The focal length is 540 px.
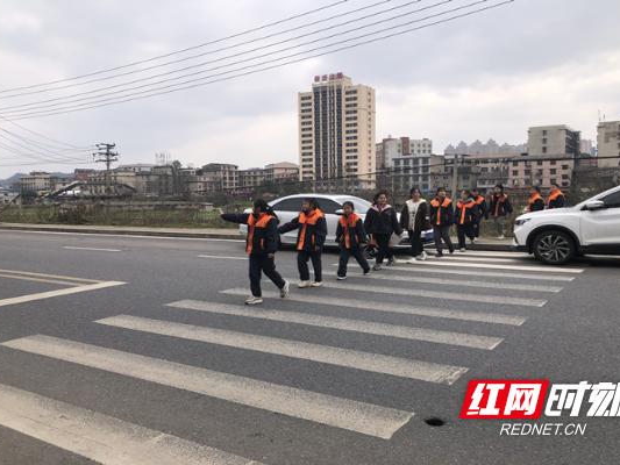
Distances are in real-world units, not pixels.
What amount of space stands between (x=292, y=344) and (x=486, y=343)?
2.00 meters

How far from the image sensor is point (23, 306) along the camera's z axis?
777 cm

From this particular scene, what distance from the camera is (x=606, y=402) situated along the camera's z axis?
13.1 feet

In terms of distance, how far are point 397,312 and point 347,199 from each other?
297 inches

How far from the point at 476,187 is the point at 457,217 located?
9.97 feet

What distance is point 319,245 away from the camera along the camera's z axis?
907cm

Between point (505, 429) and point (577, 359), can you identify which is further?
point (577, 359)

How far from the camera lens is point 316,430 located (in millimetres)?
3646

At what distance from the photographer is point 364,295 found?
26.7 ft

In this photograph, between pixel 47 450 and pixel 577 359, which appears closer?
pixel 47 450

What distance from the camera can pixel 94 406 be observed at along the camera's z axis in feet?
13.6

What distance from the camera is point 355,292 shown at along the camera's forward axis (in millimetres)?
8471

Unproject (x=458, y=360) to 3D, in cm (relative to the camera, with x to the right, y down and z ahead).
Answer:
(139, 120, 499)

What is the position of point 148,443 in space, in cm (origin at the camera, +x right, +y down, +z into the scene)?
(-106, 138, 353)

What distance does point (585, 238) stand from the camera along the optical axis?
10.5 metres

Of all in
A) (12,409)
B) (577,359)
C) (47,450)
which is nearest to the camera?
(47,450)

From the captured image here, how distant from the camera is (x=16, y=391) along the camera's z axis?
4511 mm

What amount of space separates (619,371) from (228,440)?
132 inches

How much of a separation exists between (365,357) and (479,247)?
9879 mm

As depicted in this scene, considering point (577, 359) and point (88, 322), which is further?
point (88, 322)

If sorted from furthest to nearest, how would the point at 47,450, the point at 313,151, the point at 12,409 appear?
1. the point at 313,151
2. the point at 12,409
3. the point at 47,450

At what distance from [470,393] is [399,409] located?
677 millimetres

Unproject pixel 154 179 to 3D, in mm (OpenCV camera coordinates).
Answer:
(-8216, -2791, 28407)
